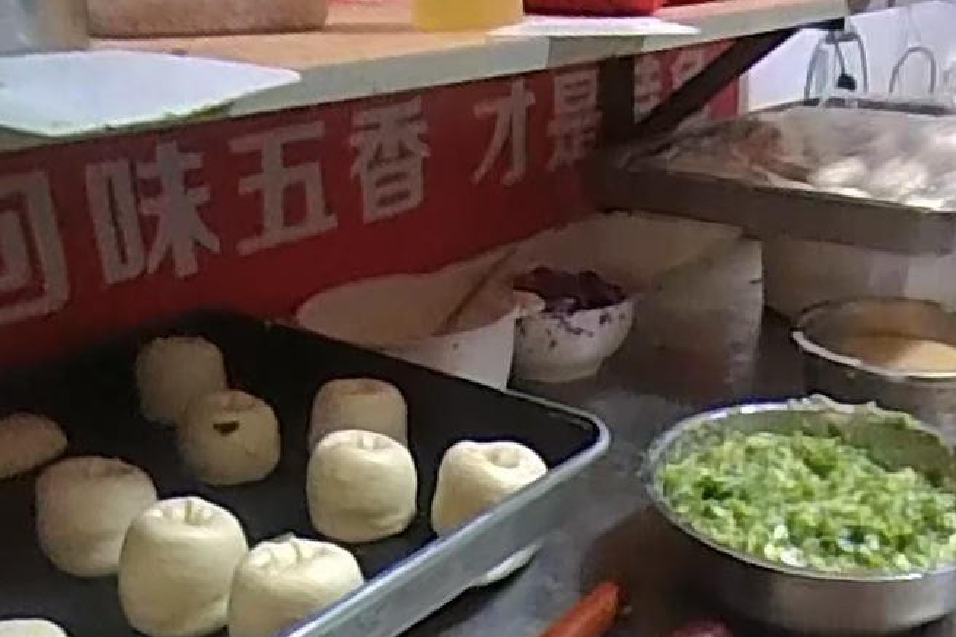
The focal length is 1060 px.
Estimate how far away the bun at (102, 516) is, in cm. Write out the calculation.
Edges: (35, 500), (157, 500)
True size ≈ 6.4 cm
Size in the image = 157 − 35 = 122 px
Distance from the camera = focal length × true size ÷ size in the image = 1060 × 6.4 ÷ 122 = 55.6 cm
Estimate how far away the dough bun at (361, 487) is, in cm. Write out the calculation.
Edges: (361, 430), (361, 544)
True size ≈ 6.3 cm
Size in the image = 544 − 430 = 114 px
Distance from the camera = focal length × true size ÷ size in the image = 1060 × 6.3 ÷ 114 = 58.6 cm
